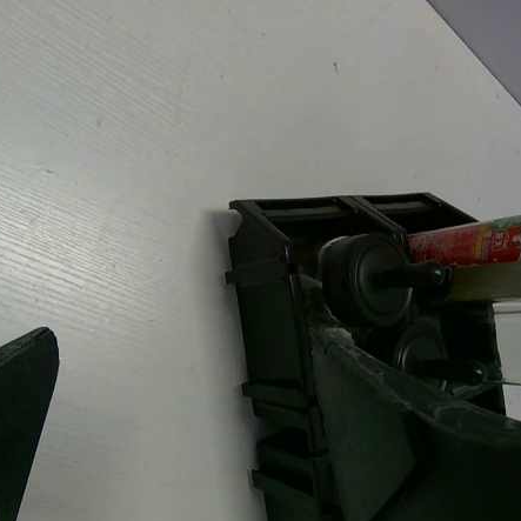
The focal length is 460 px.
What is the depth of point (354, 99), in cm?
46.0
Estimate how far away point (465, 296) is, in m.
0.36
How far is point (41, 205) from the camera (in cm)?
29.9
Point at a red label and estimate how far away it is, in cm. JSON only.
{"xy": [480, 244], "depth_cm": 32.9}
